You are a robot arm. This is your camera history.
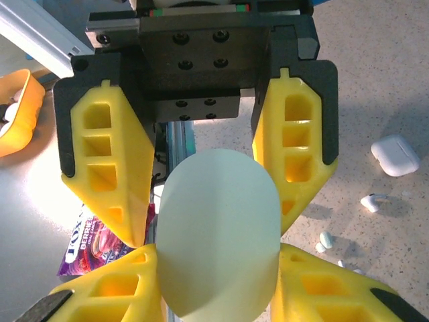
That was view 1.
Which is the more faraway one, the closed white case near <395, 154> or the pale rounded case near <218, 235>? closed white case
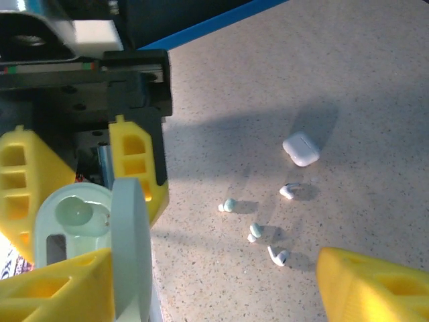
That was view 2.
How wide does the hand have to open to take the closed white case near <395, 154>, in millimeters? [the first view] 45
